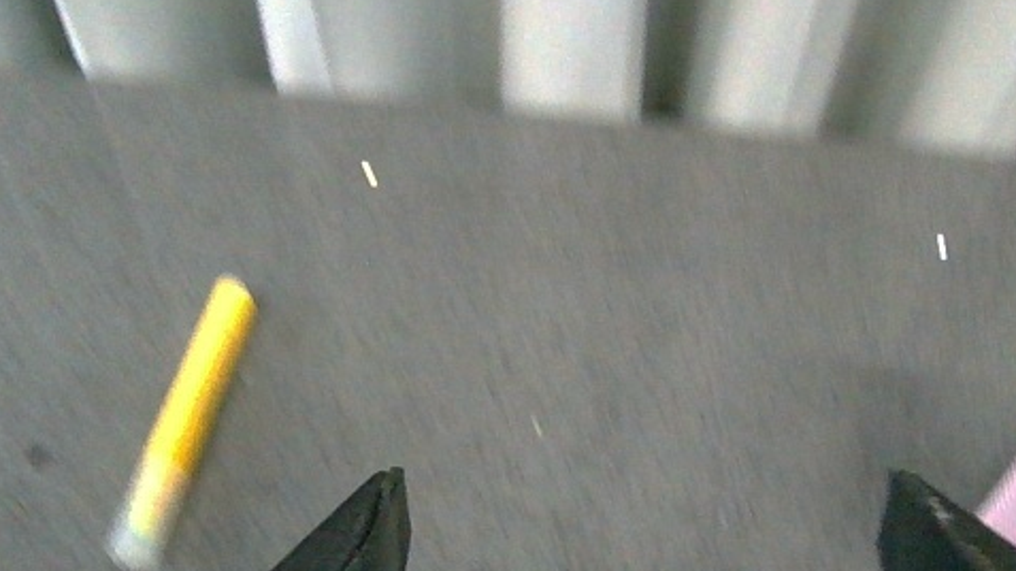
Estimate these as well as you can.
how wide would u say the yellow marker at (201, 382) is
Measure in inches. 0.9in
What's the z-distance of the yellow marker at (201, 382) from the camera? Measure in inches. 15.2in
